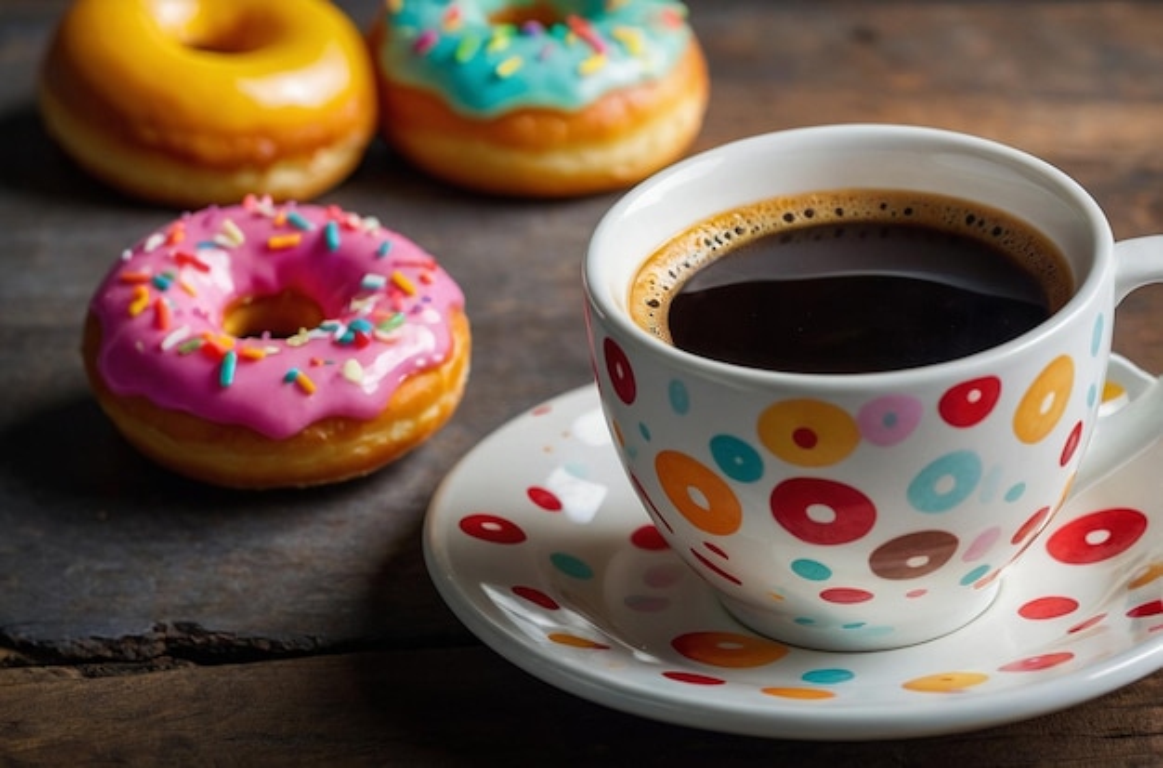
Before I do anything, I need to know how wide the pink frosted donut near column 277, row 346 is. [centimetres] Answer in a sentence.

The width across the pink frosted donut near column 277, row 346 works out to 8.3 cm.

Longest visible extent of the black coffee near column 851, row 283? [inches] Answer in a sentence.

From one end to the other, the black coffee near column 851, row 283 is roughly 3.1 in.

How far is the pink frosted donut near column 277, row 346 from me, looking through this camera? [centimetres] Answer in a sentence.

The camera sees the pink frosted donut near column 277, row 346 at a depth of 53.4 cm.

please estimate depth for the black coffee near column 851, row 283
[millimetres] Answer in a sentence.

Seen from the camera, the black coffee near column 851, row 283 lies at a depth of 444 mm.

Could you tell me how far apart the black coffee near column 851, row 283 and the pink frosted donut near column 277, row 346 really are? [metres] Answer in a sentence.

The black coffee near column 851, row 283 and the pink frosted donut near column 277, row 346 sit about 0.145 m from each other.

